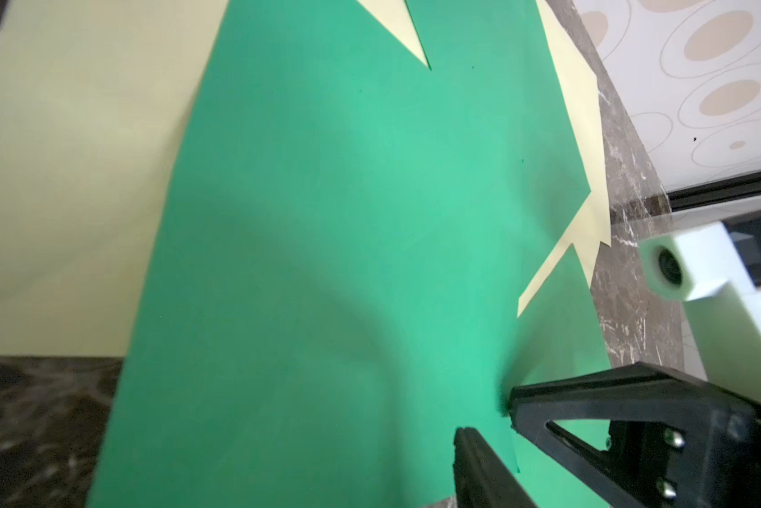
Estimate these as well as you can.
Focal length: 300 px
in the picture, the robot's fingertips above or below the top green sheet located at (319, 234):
below
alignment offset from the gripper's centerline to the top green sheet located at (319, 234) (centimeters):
left: 2.0, then up: 4.9
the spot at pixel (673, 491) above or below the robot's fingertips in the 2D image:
below
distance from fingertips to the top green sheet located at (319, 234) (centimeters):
6.8
